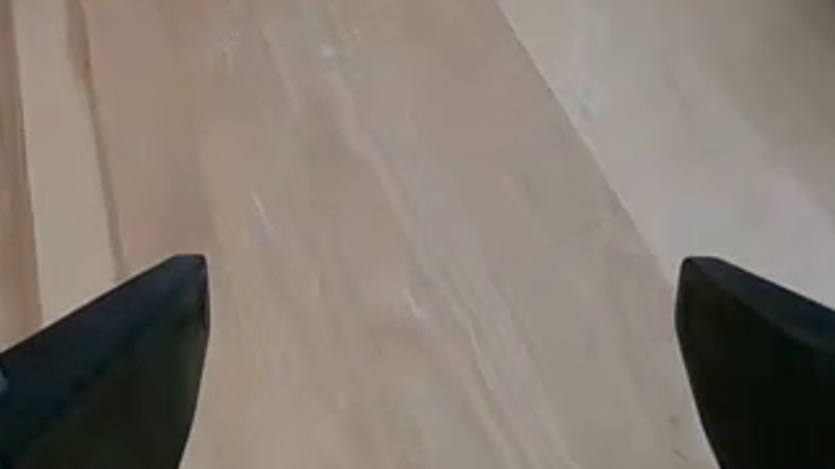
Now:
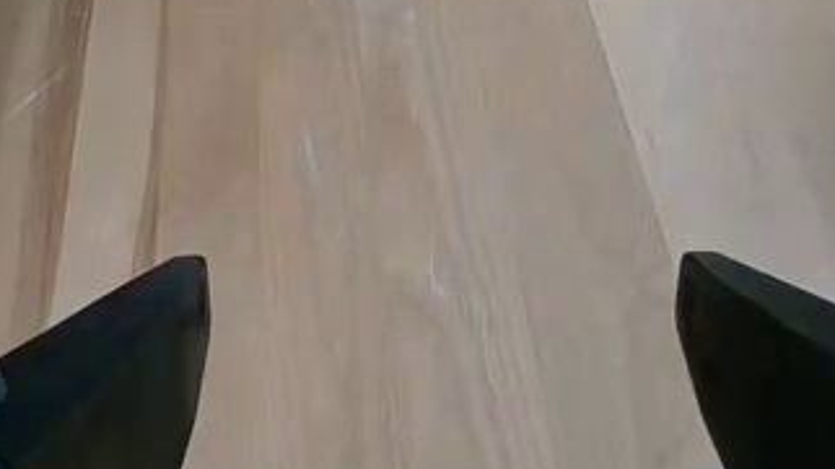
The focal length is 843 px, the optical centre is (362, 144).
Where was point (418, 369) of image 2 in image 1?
[420, 396]
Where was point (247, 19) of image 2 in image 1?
[173, 98]
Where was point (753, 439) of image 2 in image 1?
on the gripper
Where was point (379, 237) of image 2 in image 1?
[351, 276]
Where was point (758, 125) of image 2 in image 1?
[680, 68]
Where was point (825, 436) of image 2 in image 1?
on the gripper
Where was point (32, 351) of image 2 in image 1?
on the gripper
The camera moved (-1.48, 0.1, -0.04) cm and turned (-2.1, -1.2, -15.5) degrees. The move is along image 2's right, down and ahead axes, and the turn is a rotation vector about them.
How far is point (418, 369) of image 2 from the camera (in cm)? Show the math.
Match in image 1: (420, 396)
Lens distortion: small
Without the rotation = (420, 396) rotated by (2.1, 1.2, 15.5) degrees = (372, 372)
Shift in x = 372 - 418 = -46 px
Pixels from centre = 372 - 362 = 10 px
Depth = (focal length × move right - pixels from centre × move ahead) / shift = (843 × (-1.48) - 10 × (-0.04)) / (-46) = (-1247.64 - (-0.4)) / (-46) = -1247.24 / (-46) = 27.1 cm
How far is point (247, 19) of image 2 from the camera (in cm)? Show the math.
Match in image 1: (173, 98)
Lens distortion: small
Without the rotation = (173, 98) rotated by (2.1, 1.2, 15.5) degrees = (214, 21)
Shift in x = 214 - 247 = -33 px
Pixels from centre = 214 - 362 = -148 px
Depth = (focal length × move right - pixels from centre × move ahead) / shift = (843 × (-1.48) - (-148) × (-0.04)) / (-33) = (-1247.64 - 5.92) / (-33) = -1253.56 / (-33) = 38.0 cm
